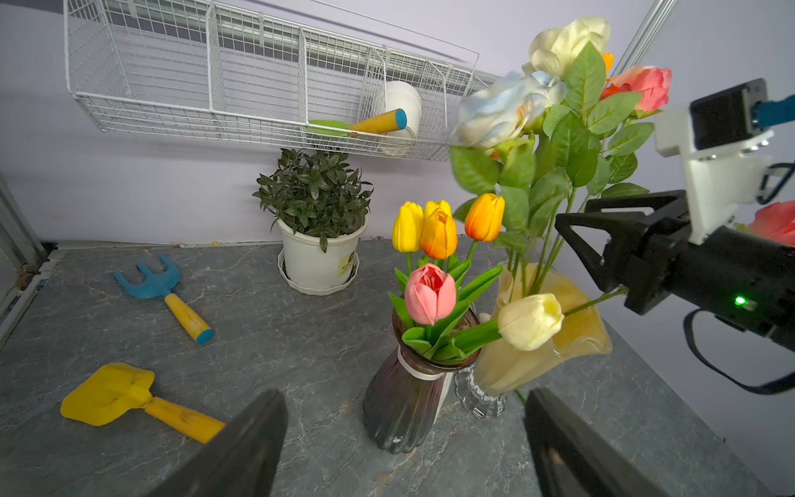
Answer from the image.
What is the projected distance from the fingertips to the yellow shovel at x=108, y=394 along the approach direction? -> about 16.2 cm
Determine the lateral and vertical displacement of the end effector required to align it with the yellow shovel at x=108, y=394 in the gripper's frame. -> left: 35.5 cm, down: 21.5 cm
